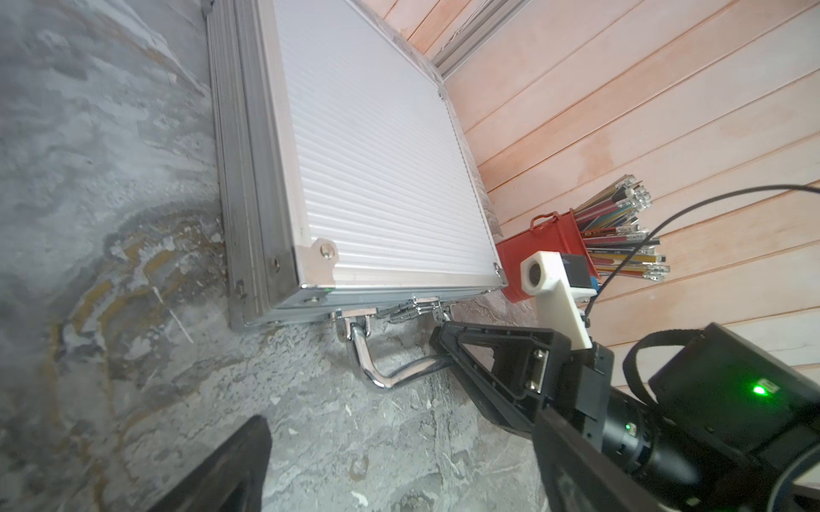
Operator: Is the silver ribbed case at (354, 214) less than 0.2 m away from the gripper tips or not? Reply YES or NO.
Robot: YES.
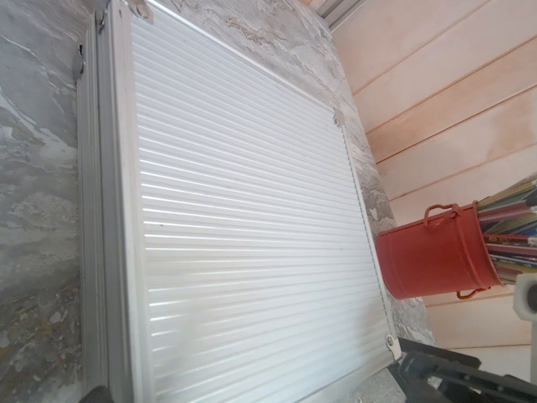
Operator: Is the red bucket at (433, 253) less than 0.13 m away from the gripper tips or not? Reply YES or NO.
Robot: NO.
